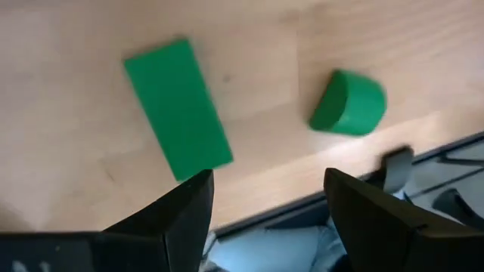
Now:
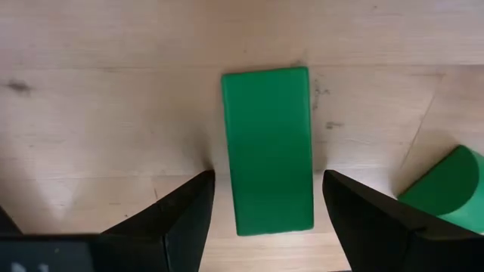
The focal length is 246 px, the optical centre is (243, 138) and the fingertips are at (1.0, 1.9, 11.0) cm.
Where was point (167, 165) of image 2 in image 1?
[106, 148]
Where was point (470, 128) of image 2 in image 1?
[338, 54]
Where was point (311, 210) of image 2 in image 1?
[227, 146]
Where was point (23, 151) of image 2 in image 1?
out of view
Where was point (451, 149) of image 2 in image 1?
[331, 73]
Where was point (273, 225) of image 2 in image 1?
[201, 164]
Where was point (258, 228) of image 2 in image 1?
[190, 169]
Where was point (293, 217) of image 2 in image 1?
[215, 155]
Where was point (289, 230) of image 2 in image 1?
[214, 165]
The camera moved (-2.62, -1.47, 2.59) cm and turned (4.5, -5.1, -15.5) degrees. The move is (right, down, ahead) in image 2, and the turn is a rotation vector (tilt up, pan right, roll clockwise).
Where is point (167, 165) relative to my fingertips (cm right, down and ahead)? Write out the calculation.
Same point in image 1: (106, 148)
Lens distortion: small
With the camera's turn undone = (106, 148) rotated by (-4.5, 5.1, 15.5) degrees = (133, 134)
Shift in x = 133 - 167 = -34 px
Pixels from centre = 133 - 243 = -110 px
Depth = (focal length * move right - pixels from centre * move ahead) / shift = (246 * (-2.62) - (-110) * 2.59) / (-34) = (-644.52 - (-284.9)) / (-34) = -359.62 / (-34) = 10.6 cm
Right of the camera = (x - centre x) * depth / focal length = (167 - 243) * 10.6 / 246 = -3.3 cm
Down from the camera = (y - centre y) * depth / focal length = (165 - 138) * 10.6 / 246 = 1.2 cm
From the fingertips = (right, down, depth) - fingertips = (-3.3, 1.2, 10.6) - (1.0, 1.9, 11.0) = (-4.3, -0.7, -0.4) cm
Between the fingers? maybe
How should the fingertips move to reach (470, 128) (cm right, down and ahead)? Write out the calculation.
Same point in image 1: (338, 54)
Lens distortion: small
With the camera's turn undone = (338, 54) rotated by (-4.5, 5.1, 15.5) degrees = (379, 104)
Shift in x = 379 - 470 = -91 px
Pixels from centre = 379 - 243 = 136 px
Depth = (focal length * move right - pixels from centre * move ahead) / shift = (246 * (-2.62) - 136 * 2.59) / (-91) = (-644.52 - 352.24) / (-91) = -996.76 / (-91) = 11.0 cm
Right of the camera ~ 10.3 cm
Down from the camera ~ -0.5 cm
From the fingertips = (right, down, depth) - fingertips = (10.3, -0.5, 11.0) - (1.0, 1.9, 11.0) = (9.3, -2.4, 0.0) cm
Between the fingers? no
